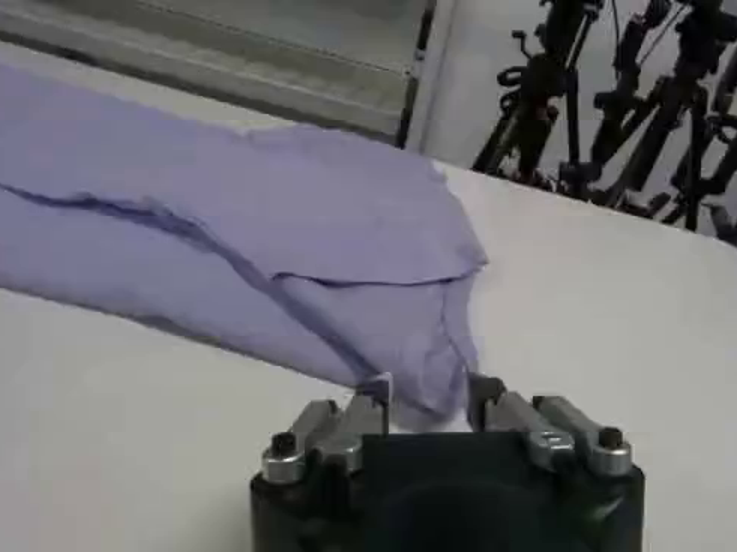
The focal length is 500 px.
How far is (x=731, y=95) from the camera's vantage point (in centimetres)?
99.9

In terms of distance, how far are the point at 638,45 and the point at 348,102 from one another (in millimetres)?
555

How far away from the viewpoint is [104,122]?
47.8 centimetres

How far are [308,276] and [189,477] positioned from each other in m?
0.149

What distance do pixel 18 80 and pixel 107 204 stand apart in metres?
0.278

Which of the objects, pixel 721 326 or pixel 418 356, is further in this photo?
pixel 721 326

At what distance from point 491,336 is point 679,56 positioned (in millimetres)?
960

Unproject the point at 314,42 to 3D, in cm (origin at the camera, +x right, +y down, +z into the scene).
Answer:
(-13.1, -58.1, 126.6)

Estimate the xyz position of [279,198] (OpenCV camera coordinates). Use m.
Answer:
(-0.070, -0.062, 0.410)

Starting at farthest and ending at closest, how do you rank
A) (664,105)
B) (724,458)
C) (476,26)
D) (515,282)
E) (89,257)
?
(476,26)
(664,105)
(515,282)
(89,257)
(724,458)

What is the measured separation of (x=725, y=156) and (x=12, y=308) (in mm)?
1338

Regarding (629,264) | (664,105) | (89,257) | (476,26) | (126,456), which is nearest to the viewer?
(126,456)

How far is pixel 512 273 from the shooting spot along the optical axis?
38.3 centimetres

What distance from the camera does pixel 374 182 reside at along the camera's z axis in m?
0.477

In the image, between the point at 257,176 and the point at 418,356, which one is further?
the point at 257,176

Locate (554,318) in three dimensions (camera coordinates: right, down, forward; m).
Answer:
(0.132, 0.030, 0.340)

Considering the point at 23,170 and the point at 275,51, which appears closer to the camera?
the point at 23,170

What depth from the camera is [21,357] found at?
0.767 ft

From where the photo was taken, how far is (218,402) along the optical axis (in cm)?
23.0

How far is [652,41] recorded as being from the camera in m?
0.967

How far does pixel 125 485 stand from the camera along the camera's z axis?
0.191 metres

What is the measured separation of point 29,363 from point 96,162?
222 millimetres

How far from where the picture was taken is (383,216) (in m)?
0.419
